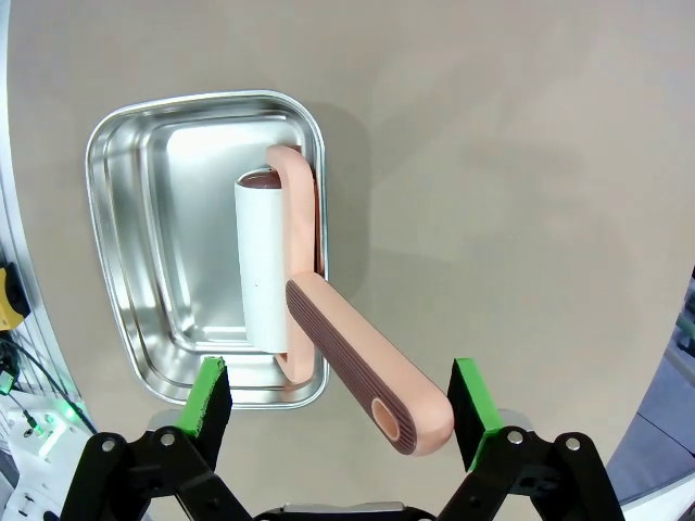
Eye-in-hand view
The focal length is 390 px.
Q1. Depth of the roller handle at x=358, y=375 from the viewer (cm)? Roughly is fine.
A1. 14cm

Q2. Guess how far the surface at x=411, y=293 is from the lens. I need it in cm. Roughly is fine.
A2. 27cm

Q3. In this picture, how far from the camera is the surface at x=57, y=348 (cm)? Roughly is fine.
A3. 45cm

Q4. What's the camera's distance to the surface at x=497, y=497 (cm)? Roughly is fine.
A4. 7cm

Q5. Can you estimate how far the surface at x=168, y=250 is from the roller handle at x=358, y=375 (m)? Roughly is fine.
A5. 0.18m

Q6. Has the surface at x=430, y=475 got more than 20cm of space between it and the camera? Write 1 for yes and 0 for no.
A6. 1

